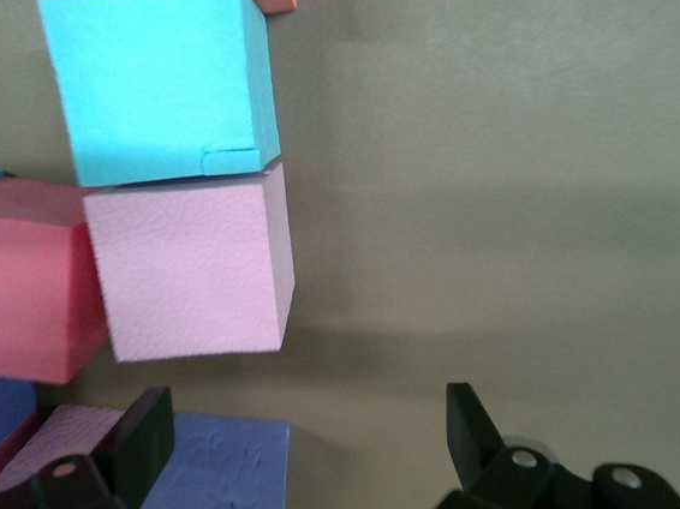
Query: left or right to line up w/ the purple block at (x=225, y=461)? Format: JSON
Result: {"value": "left"}
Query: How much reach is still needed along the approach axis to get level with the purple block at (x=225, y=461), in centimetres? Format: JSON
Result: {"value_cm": 4.1}
